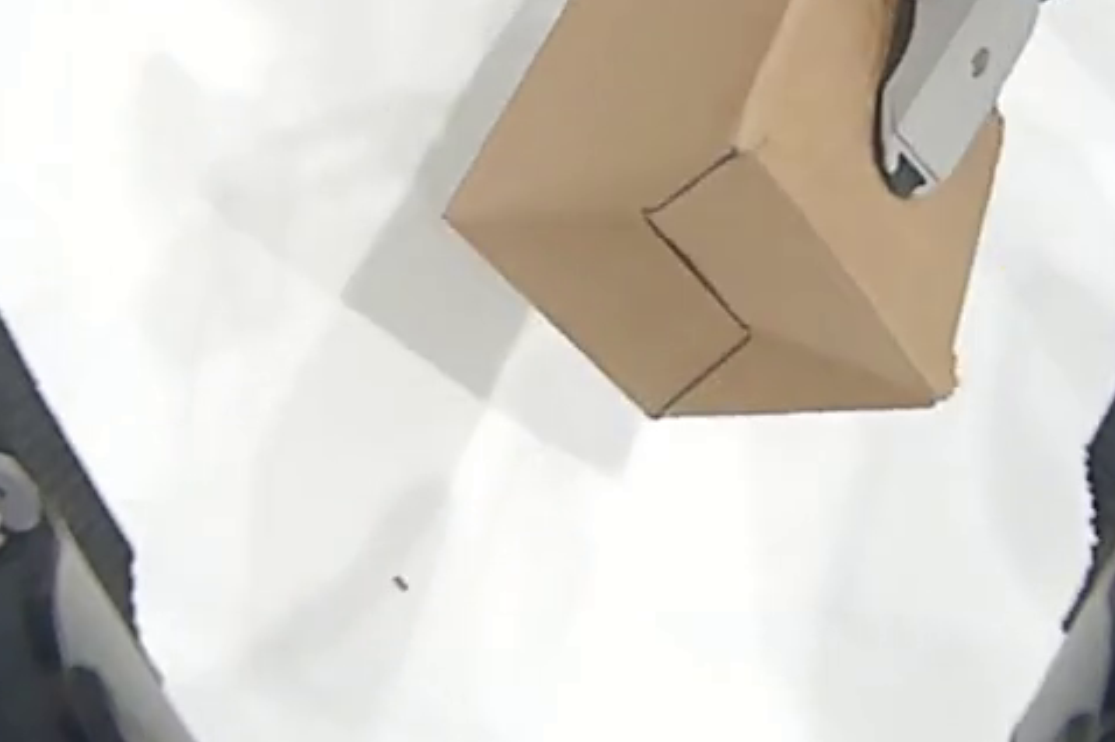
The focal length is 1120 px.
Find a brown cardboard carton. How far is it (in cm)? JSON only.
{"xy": [675, 187], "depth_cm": 19.4}
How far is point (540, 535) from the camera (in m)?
0.31
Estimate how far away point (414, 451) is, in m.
0.30
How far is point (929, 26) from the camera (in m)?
0.22
